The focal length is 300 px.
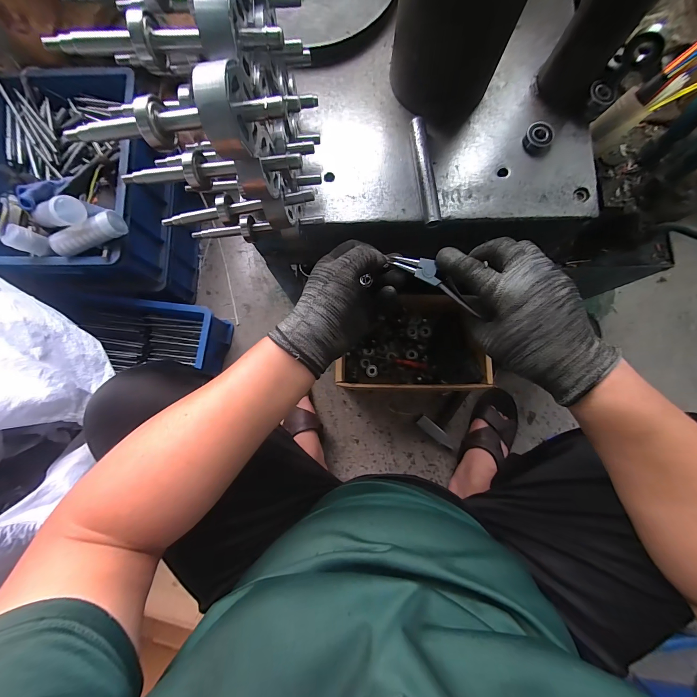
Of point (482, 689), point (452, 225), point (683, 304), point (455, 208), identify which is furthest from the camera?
point (683, 304)

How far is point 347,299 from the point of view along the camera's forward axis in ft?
0.949

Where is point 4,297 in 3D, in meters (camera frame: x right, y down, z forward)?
(-0.532, -0.078, 0.470)

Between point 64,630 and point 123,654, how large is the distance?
0.128ft

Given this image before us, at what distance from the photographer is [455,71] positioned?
359mm

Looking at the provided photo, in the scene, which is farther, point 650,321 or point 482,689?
point 650,321

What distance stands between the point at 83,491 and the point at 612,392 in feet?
1.438

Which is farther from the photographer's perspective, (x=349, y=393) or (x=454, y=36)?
(x=349, y=393)

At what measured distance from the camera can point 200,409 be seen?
277mm

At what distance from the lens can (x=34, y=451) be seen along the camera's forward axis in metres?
0.542

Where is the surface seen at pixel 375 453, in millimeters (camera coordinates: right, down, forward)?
(71, 273, 792)

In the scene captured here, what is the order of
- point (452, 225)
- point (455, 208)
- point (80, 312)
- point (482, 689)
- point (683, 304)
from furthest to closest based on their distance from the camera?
1. point (683, 304)
2. point (80, 312)
3. point (452, 225)
4. point (455, 208)
5. point (482, 689)

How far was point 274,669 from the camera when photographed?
190 mm

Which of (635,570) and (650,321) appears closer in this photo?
(635,570)

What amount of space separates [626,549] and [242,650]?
379mm

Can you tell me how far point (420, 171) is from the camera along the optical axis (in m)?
0.378

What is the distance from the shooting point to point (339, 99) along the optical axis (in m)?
0.411

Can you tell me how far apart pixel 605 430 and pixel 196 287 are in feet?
2.975

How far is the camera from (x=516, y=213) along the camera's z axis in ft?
1.257

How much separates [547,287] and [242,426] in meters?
0.299

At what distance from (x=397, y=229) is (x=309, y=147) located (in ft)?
0.885

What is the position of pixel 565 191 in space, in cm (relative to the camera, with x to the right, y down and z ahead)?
(27.8, -20.1, 39.1)

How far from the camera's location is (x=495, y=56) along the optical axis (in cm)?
35.8
